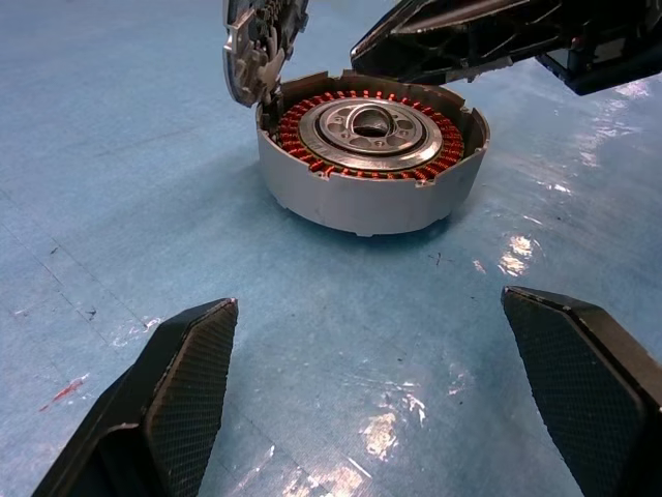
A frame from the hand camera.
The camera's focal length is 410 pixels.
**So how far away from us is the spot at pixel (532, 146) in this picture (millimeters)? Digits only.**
220

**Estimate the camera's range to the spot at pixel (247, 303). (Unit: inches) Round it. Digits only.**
5

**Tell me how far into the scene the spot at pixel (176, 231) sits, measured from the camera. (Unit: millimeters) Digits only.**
145

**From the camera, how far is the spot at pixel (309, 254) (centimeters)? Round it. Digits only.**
15

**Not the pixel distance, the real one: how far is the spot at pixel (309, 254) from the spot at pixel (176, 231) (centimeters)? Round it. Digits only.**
5

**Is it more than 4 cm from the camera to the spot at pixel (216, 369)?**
yes

